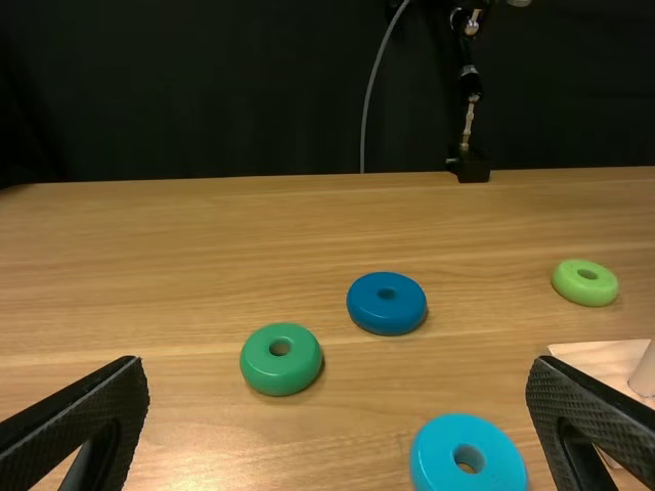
lens-to-surface at (191, 204) distance = 528 millimetres
the surface at (291, 275) z distance from camera = 393 millimetres
more distant: the surface at (77, 58) or the surface at (411, 349) = the surface at (77, 58)
estimated 3D distance, the surface at (411, 349) to the surface at (291, 275) = 140 millimetres
the surface at (93, 76) to the surface at (402, 244) depth separation = 145 millimetres
distance from camera to the surface at (129, 155) = 650 millimetres
estimated 3D distance, the surface at (402, 244) to the surface at (77, 58) = 537 millimetres
line length the surface at (191, 204) to the surface at (129, 155) = 211 millimetres
